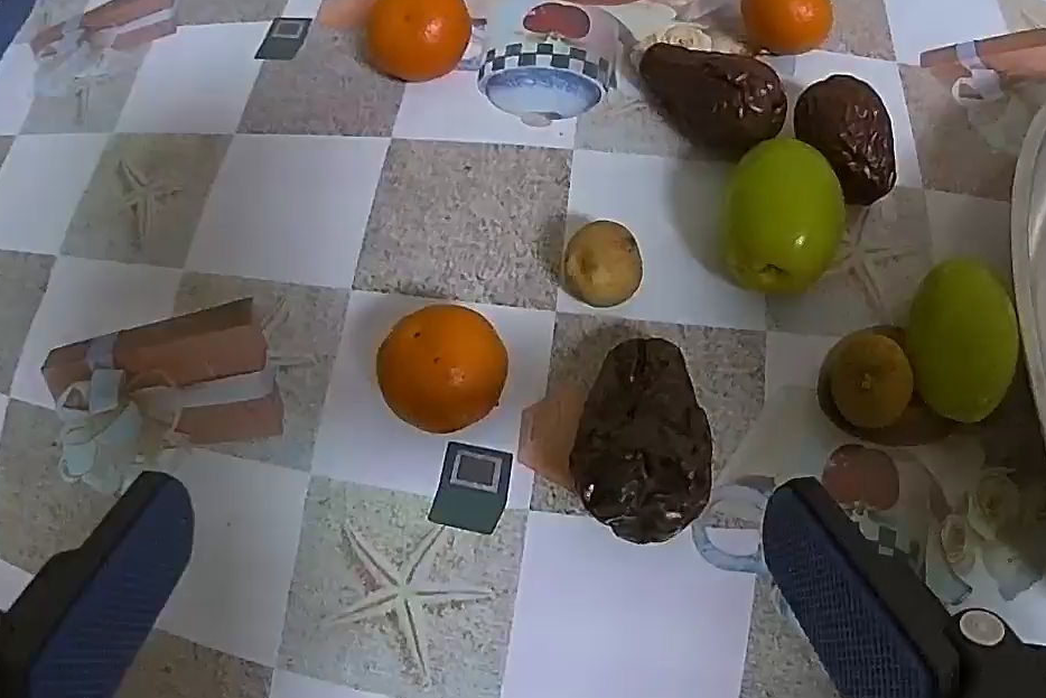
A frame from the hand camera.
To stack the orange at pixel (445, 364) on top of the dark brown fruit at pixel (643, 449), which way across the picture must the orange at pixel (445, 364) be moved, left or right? Right.
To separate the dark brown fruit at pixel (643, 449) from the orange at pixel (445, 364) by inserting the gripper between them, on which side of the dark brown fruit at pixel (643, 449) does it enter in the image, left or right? Left.
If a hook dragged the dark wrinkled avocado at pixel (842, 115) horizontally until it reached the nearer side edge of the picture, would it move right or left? Right.
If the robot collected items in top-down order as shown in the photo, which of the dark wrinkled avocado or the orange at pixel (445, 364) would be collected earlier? The dark wrinkled avocado.
